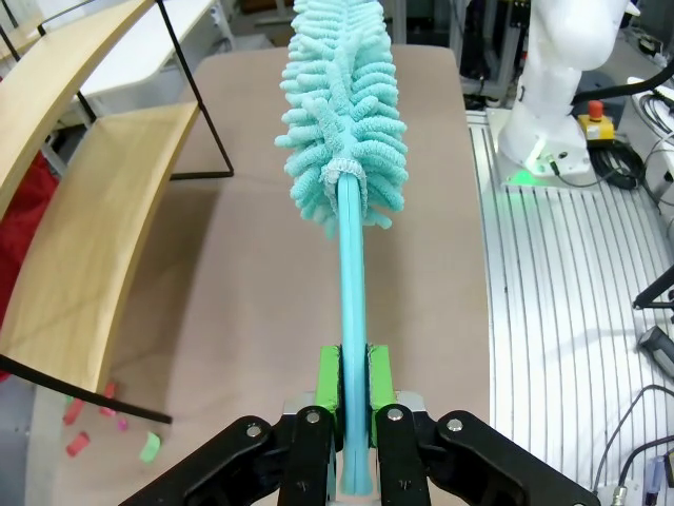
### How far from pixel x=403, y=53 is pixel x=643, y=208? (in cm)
65.2

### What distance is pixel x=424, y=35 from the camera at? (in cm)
204.8

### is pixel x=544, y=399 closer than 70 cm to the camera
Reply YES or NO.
YES

